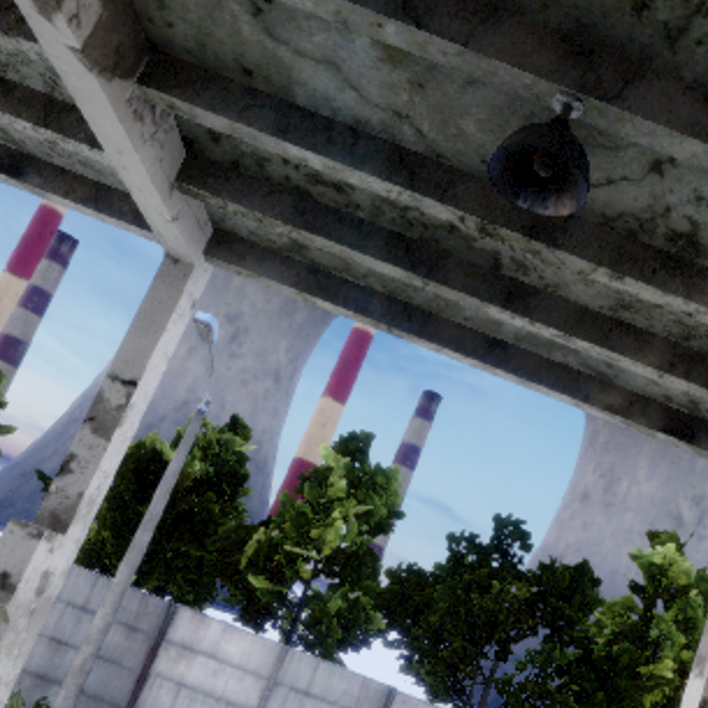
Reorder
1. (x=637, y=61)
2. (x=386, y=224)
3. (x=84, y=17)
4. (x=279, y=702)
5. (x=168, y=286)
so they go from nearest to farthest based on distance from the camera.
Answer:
(x=637, y=61)
(x=84, y=17)
(x=386, y=224)
(x=168, y=286)
(x=279, y=702)

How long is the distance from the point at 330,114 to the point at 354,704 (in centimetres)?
1629

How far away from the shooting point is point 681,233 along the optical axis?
4.87 metres

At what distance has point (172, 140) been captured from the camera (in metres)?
6.36

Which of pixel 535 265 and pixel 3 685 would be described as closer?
pixel 535 265

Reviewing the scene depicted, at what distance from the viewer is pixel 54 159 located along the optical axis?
7797mm

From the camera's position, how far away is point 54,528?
663cm

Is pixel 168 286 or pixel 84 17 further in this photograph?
pixel 168 286

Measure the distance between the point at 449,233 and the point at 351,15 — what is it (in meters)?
2.04

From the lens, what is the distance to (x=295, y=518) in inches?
848

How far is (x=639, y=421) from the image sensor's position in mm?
6708

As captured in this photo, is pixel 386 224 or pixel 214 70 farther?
pixel 386 224

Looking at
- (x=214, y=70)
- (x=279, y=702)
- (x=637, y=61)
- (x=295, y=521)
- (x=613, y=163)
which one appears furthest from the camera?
(x=295, y=521)

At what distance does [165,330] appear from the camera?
727cm

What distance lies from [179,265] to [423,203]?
2970 mm

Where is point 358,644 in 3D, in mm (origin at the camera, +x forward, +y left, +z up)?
(21181, -155, -8741)

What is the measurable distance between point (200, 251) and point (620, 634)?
19.2 m

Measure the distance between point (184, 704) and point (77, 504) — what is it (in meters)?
13.8

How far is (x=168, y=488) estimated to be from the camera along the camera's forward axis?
756 inches

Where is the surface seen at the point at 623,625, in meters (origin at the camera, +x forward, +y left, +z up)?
(20.82, -8.28, -8.31)

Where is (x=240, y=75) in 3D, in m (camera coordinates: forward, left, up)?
(5.58, 0.70, 1.77)

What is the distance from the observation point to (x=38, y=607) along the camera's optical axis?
6.52 metres

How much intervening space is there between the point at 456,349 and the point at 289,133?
251cm
